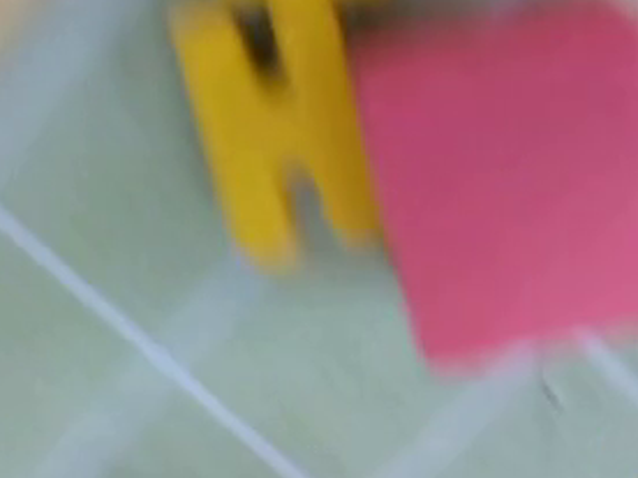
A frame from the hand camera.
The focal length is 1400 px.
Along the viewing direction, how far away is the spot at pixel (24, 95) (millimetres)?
Roughly 210 mm from the viewpoint.
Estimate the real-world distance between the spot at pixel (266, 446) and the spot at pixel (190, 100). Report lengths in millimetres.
About 56 mm apart.
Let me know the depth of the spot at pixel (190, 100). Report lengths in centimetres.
Depth: 21 cm.
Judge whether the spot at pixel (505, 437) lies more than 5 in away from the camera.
yes
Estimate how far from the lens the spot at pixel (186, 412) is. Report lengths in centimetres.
That's 22 cm.
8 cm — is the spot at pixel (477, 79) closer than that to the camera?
no
